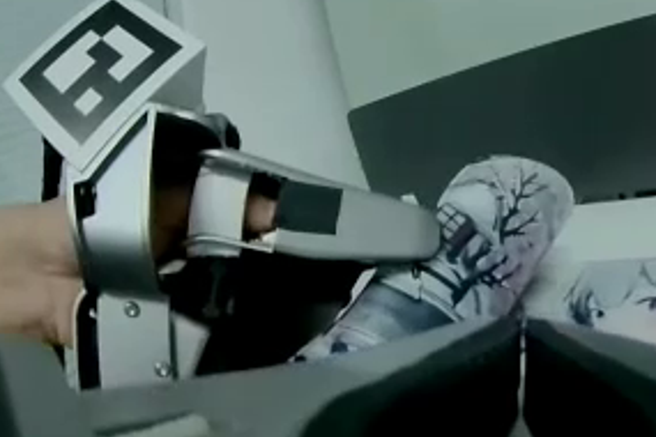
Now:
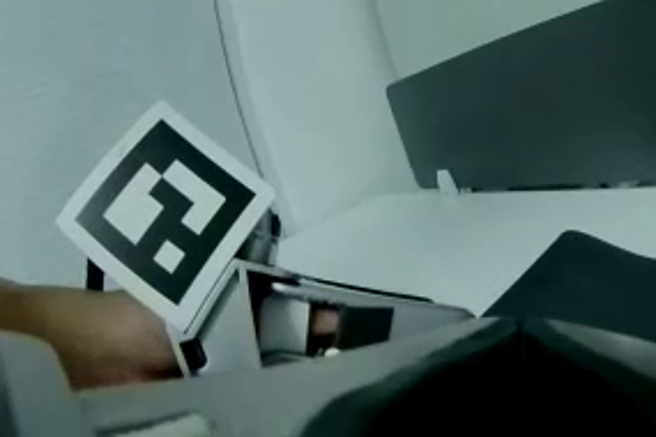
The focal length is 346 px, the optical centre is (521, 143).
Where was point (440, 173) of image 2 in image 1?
[406, 197]
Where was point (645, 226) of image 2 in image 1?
[616, 232]
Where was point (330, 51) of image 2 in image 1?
[281, 74]
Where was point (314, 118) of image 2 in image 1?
[264, 143]
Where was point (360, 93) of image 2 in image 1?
[313, 117]
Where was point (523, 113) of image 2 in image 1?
[494, 137]
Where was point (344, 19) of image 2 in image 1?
[296, 41]
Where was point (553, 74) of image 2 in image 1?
[525, 100]
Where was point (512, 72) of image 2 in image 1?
[484, 98]
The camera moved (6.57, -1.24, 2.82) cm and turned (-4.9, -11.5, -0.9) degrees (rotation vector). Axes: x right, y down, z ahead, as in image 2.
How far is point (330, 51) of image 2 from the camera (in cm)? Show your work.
Same point in image 1: (281, 74)
Lens distortion: too large to triangulate
Depth by eye ≈ 87.3 cm
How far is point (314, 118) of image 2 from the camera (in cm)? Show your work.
Same point in image 1: (264, 143)
Lens distortion: too large to triangulate
Depth by eye ≈ 82.6 cm
